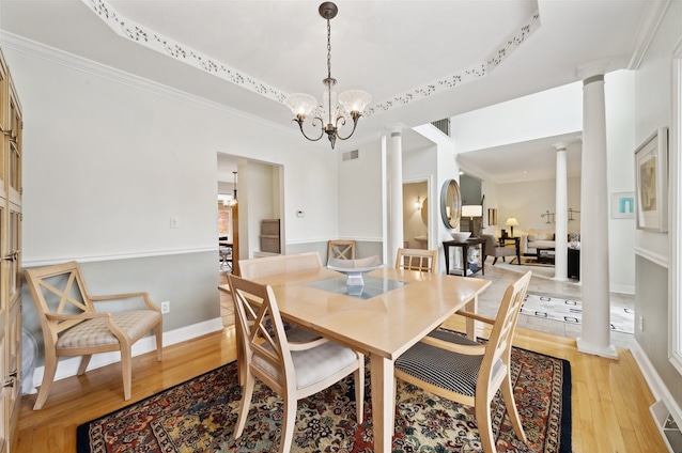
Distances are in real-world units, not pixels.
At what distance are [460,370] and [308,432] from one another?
89 centimetres

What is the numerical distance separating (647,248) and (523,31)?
181 cm

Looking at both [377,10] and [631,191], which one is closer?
[377,10]

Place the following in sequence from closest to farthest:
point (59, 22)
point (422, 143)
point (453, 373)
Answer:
point (453, 373), point (59, 22), point (422, 143)

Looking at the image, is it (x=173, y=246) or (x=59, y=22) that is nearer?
(x=59, y=22)

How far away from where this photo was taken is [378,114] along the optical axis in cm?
329

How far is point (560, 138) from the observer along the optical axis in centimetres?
478

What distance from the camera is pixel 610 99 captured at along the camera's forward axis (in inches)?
170

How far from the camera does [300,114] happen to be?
1969 mm

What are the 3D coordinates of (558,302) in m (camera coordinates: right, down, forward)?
(3.00, 1.05, 3.77)

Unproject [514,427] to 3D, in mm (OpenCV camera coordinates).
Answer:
(910, 1054, 1432)

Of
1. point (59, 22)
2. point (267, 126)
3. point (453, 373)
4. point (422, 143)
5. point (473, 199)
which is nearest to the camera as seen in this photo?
point (453, 373)

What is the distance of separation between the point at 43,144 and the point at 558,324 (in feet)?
16.5

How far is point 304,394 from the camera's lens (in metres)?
1.31

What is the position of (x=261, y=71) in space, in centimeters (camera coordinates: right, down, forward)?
(-74, -145, 254)

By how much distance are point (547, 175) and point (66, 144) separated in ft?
35.4

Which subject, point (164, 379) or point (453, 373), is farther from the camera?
point (164, 379)

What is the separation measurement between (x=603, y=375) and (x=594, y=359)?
27 cm

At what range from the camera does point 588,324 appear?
237 centimetres

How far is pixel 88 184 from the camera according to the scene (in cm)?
223

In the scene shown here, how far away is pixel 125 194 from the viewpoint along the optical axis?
94.8 inches

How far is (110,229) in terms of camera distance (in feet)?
7.67

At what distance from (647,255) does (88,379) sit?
421 cm
